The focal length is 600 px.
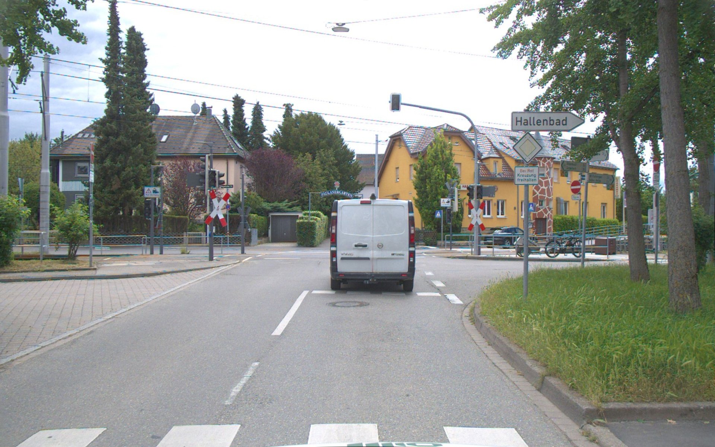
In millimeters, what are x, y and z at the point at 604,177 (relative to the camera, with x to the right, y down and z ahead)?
(6473, -1070, 16138)

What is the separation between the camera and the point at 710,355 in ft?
16.3

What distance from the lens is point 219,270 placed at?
62.1ft

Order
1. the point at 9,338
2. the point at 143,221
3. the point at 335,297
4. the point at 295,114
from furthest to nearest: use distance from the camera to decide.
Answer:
the point at 295,114, the point at 143,221, the point at 335,297, the point at 9,338

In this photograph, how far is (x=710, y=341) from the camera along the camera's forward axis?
5334 mm

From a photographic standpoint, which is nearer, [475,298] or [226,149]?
[475,298]

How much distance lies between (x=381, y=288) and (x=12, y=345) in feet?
24.7

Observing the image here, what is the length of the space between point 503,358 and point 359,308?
12.9 feet

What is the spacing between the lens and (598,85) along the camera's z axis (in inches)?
533

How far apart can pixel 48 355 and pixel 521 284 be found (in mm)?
8301

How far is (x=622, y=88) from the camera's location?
1302cm

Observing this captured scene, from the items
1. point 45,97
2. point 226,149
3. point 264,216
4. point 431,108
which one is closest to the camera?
point 431,108

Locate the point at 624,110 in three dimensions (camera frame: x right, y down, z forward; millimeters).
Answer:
(5061, -2016, 11640)

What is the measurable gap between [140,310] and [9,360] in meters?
3.76

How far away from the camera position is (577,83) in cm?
1479

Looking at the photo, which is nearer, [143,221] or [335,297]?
[335,297]

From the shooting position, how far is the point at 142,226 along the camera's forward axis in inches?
1636

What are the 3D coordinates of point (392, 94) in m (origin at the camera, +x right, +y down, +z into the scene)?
(1.22, -4.96, 24.89)

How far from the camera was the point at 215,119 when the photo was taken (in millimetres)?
59372

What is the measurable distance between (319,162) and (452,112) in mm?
36024

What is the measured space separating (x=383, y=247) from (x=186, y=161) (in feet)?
123

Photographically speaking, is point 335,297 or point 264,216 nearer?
point 335,297

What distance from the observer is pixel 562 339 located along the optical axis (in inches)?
233
